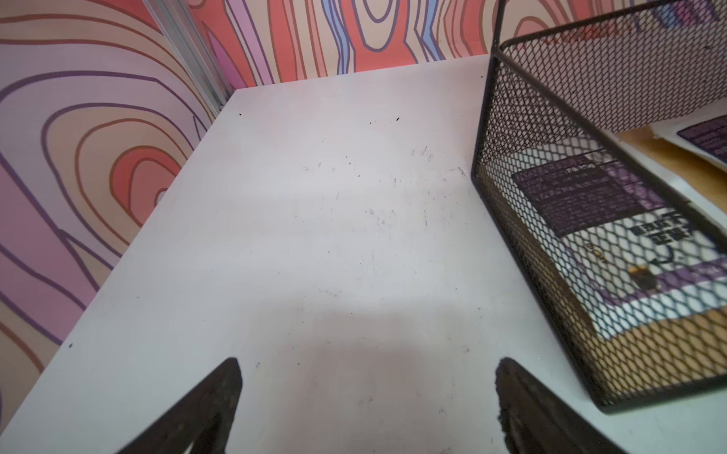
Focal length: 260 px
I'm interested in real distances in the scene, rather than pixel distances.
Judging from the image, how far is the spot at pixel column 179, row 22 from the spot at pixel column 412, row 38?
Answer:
32.6 centimeters.
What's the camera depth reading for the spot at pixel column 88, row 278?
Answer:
27.0 centimeters.
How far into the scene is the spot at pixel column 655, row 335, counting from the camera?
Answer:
12.5 centimeters.
